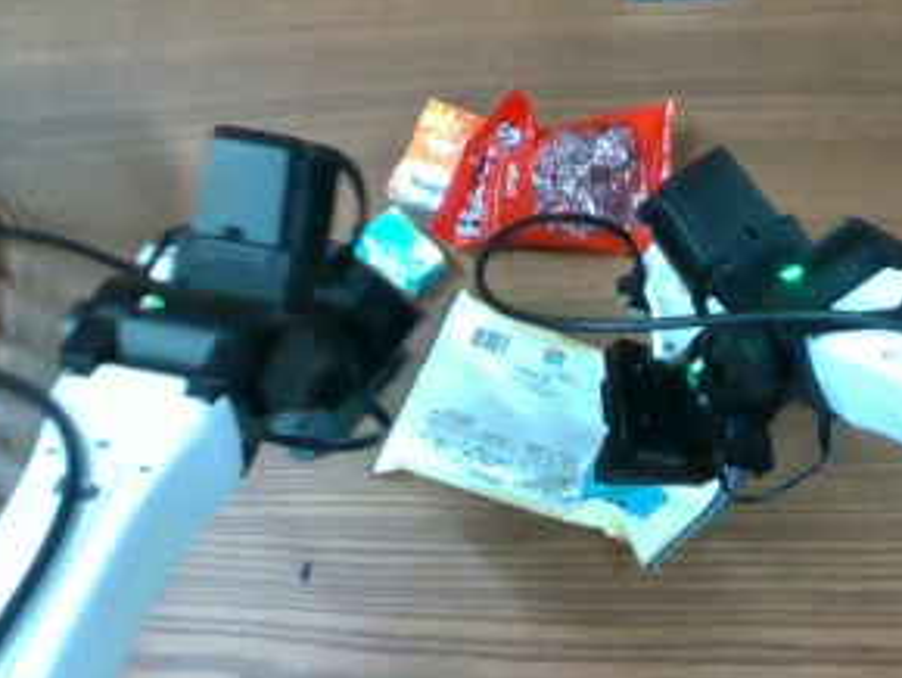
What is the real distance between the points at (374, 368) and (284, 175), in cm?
14.7
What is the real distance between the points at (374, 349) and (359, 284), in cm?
3.4
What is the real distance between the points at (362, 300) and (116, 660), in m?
0.28
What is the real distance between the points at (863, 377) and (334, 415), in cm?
28.6
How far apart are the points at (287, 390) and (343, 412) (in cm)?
14.0
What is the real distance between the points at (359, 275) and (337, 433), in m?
0.08
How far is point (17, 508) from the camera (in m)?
0.49
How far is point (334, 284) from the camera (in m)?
0.73
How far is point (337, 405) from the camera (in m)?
0.73
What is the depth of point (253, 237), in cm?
60.7
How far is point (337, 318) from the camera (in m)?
0.70
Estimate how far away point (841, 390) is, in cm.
60.6
